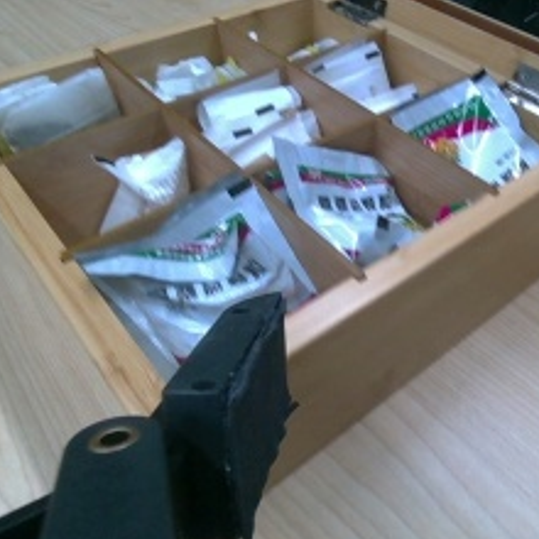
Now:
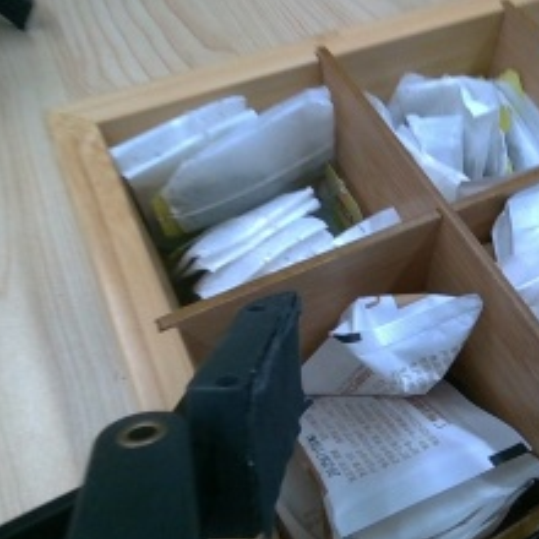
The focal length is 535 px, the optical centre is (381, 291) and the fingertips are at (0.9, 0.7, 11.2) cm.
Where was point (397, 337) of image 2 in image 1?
[145, 174]
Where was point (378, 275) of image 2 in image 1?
[132, 147]
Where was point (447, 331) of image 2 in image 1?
[169, 163]
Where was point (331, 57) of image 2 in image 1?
[104, 54]
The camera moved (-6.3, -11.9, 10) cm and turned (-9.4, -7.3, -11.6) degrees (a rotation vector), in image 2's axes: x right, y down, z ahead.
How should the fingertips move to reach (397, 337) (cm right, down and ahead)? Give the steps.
In image 1: (145, 174)
Lens distortion: small
Corrected for the turn = (145, 174) rotated by (9.4, 7.3, 11.6) degrees = (248, 46)
Parallax in y = 46 - 337 = -291 px
Pixels from centre = 46 - 291 = -245 px
Depth = (focal length × move down - pixels from centre × move ahead) / parallax = (535 × (-11.9) - (-245) × 10) / (-291) = (-6366.5 - (-2450)) / (-291) = -3916.5 / (-291) = 13.5 cm
Right of the camera = (x - centre x) × depth / focal length = (397 - 381) × 13.5 / 535 = 0.4 cm
Down from the camera = (y - centre y) × depth / focal length = (337 - 291) × 13.5 / 535 = 1.2 cm
From the fingertips = (right, down, depth) - fingertips = (0.4, 1.2, 13.5) - (0.9, 0.7, 11.2) = (-0.5, 0.5, 2.3) cm
Between the fingers? no
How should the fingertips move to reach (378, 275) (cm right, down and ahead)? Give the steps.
In image 1: (132, 147)
Lens distortion: small
Corrected for the turn = (132, 147) rotated by (9.4, 7.3, 11.6) degrees = (240, 15)
Parallax in y = 15 - 275 = -260 px
Pixels from centre = 15 - 291 = -276 px
Depth = (focal length × move down - pixels from centre × move ahead) / parallax = (535 × (-11.9) - (-276) × 10) / (-260) = (-6366.5 - (-2760)) / (-260) = -3606.5 / (-260) = 13.9 cm
Right of the camera = (x - centre x) × depth / focal length = (378 - 381) × 13.9 / 535 = -0.1 cm
Down from the camera = (y - centre y) × depth / focal length = (275 - 291) × 13.9 / 535 = -0.4 cm
From the fingertips = (right, down, depth) - fingertips = (-0.1, -0.4, 13.9) - (0.9, 0.7, 11.2) = (-1.0, -1.1, 2.7) cm
Between the fingers? no
